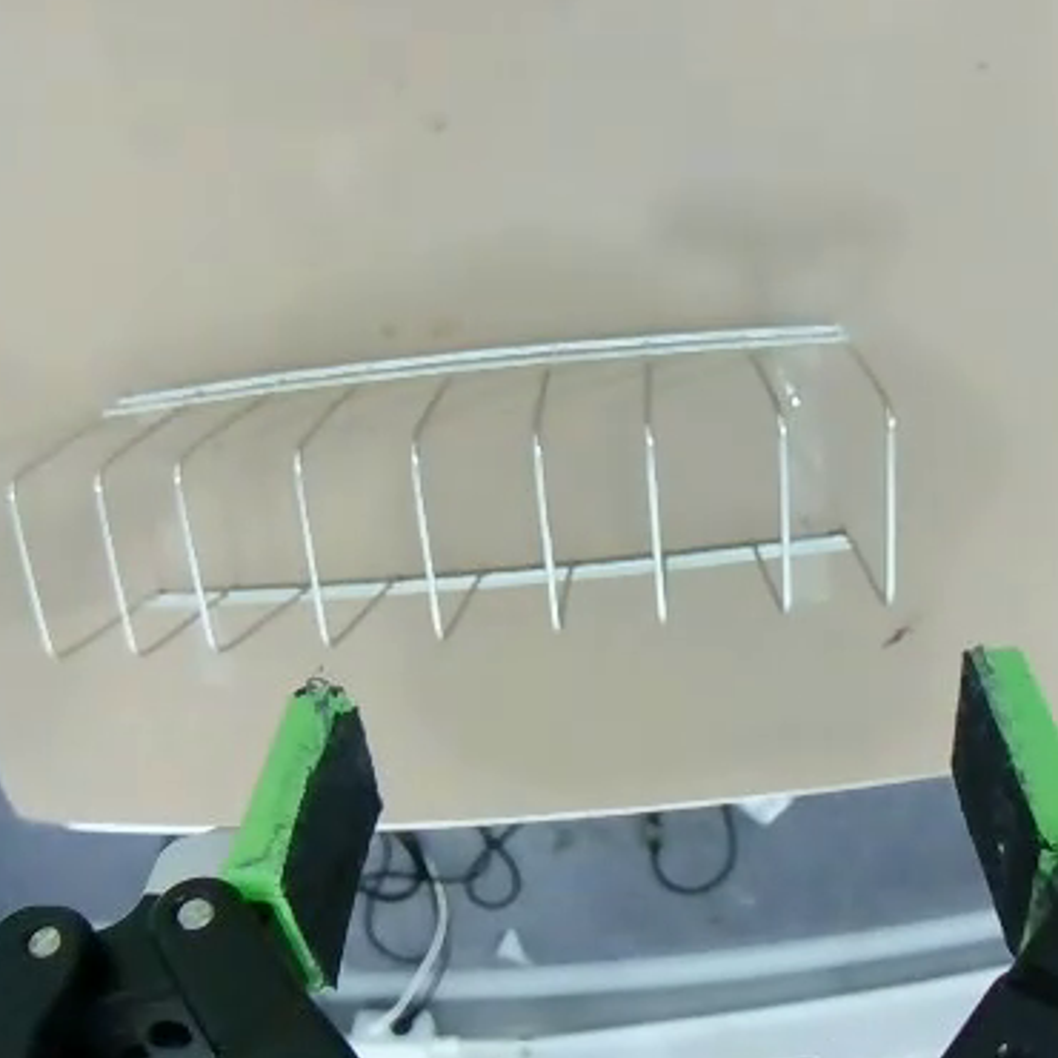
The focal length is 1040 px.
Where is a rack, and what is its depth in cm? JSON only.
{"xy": [796, 367], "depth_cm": 40.1}
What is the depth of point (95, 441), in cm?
39.8
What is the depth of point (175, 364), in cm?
39.1
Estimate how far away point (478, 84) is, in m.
0.37
